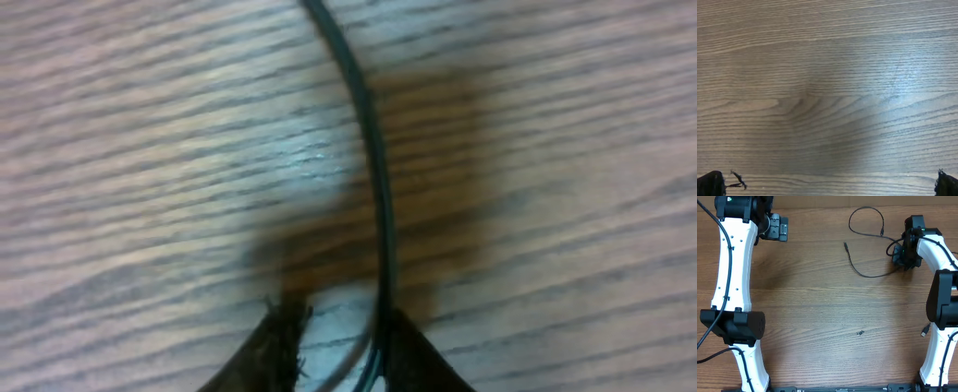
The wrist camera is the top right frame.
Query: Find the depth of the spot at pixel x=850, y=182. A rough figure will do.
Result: 13 inches
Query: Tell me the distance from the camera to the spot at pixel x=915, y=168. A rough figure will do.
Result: 13 inches
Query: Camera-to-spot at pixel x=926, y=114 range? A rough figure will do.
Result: 13 inches
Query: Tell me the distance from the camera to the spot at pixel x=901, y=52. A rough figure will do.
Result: 13 inches
